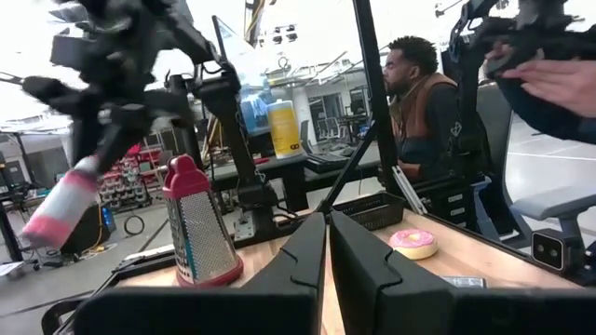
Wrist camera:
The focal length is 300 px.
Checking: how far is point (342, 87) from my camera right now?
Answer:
4525 millimeters
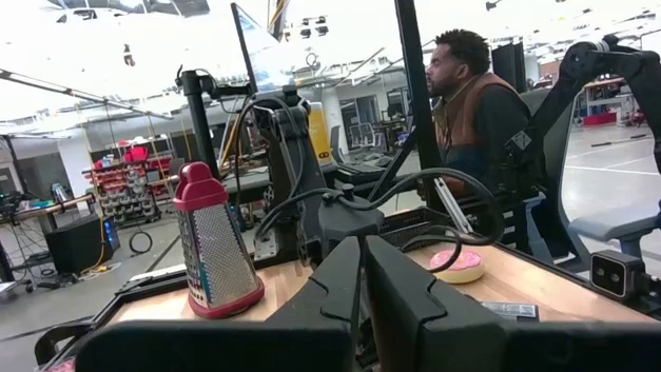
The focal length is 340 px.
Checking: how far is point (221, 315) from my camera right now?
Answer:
556 millimeters
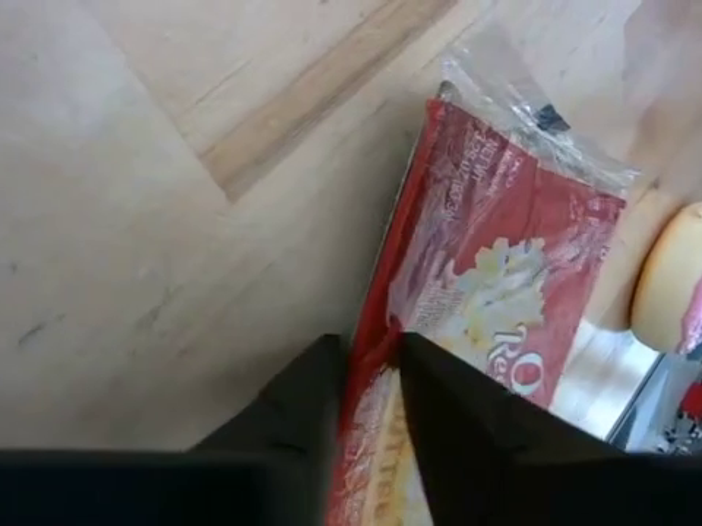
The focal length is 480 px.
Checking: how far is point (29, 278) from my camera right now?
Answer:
60 millimeters
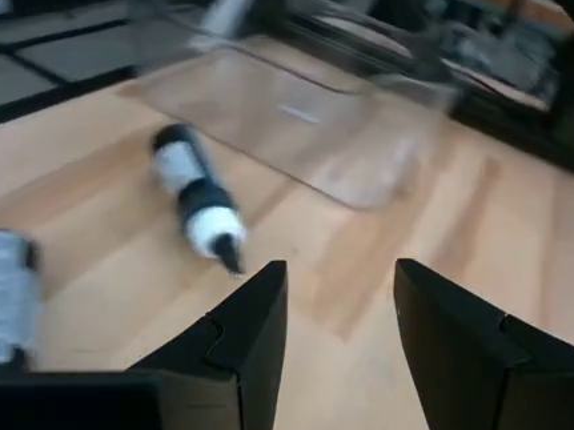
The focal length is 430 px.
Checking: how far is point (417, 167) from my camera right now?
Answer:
375 millimeters
